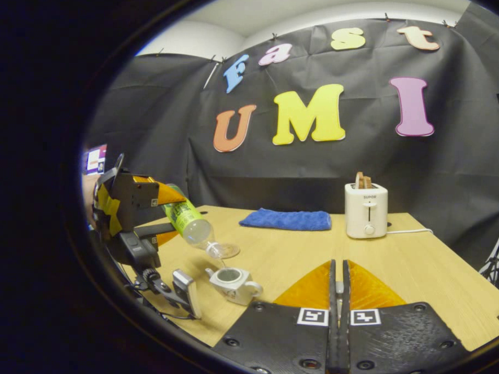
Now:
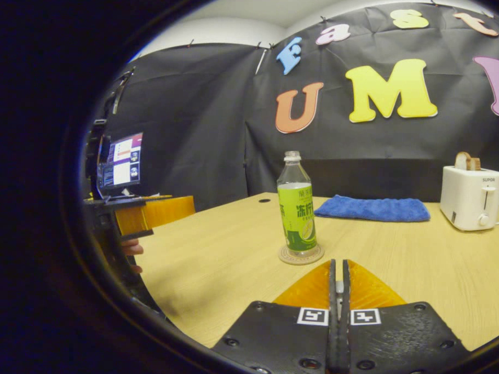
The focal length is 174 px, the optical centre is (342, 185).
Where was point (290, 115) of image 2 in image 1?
[225, 135]
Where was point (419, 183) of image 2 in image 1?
[331, 198]
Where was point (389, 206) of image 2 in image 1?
[299, 217]
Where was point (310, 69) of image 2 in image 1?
[249, 90]
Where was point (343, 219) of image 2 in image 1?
[261, 228]
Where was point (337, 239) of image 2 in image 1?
[251, 244]
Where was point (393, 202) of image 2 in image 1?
[304, 214]
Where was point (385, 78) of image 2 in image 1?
[306, 104]
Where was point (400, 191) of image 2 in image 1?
[312, 204]
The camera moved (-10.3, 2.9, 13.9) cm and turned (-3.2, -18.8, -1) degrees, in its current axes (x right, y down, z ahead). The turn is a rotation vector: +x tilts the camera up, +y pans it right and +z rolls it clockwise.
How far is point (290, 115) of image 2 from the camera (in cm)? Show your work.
Same point in image 1: (225, 135)
Lens distortion: too large to triangulate
Depth ≈ 84.1 cm
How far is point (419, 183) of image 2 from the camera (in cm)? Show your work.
Same point in image 1: (331, 198)
Lens distortion: too large to triangulate
Depth ≈ 61.1 cm
